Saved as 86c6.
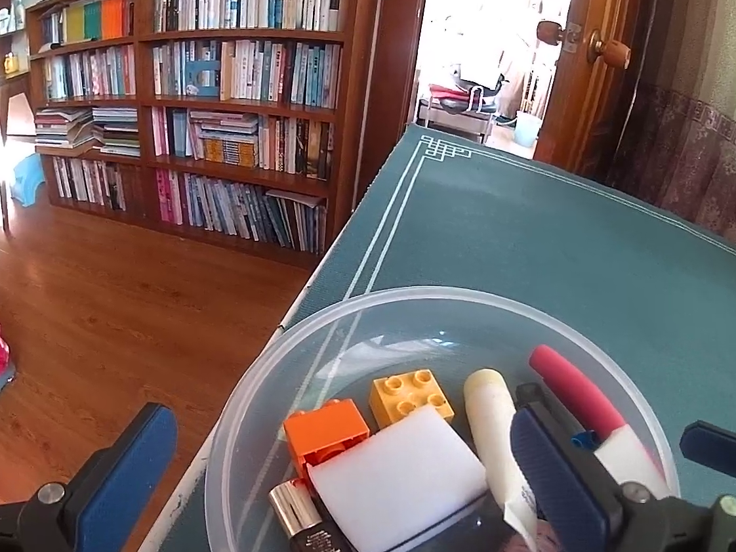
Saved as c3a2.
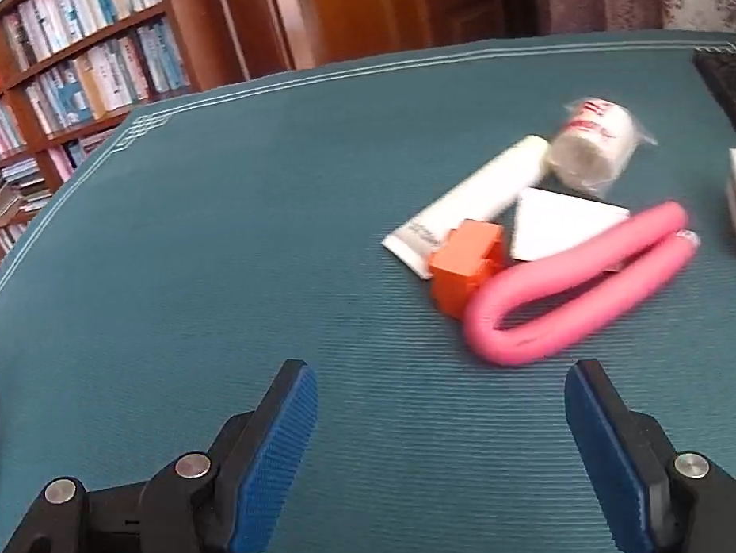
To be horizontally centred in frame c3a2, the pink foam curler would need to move left.
